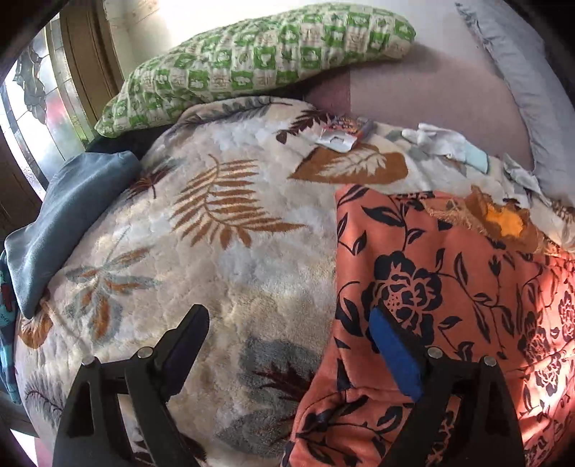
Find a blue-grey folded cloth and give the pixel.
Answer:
(68, 212)

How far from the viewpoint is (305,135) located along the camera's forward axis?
1.015ft

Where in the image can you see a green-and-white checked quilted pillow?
[259, 61]

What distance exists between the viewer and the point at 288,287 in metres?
0.175

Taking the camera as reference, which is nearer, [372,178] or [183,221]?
[183,221]

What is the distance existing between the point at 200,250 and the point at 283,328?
0.355 ft

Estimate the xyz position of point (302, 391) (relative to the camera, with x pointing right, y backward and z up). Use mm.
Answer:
(11, -127, -98)

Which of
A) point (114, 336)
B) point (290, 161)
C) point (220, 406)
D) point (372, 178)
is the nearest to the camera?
point (220, 406)

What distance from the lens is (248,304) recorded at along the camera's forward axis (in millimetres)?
168

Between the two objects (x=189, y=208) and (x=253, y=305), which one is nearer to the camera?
(x=253, y=305)

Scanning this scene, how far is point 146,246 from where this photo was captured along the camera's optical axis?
20.9 cm

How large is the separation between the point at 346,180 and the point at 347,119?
163mm

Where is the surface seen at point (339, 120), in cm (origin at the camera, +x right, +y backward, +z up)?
(9.0, -32.1, 21.4)

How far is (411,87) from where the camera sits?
0.279m

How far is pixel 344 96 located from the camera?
34.2 cm

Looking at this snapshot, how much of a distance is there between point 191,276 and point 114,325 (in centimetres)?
9.7

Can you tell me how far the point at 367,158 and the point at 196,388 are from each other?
1.063 feet

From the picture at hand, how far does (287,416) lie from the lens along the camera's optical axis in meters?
0.116

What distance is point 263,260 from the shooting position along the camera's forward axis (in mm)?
191
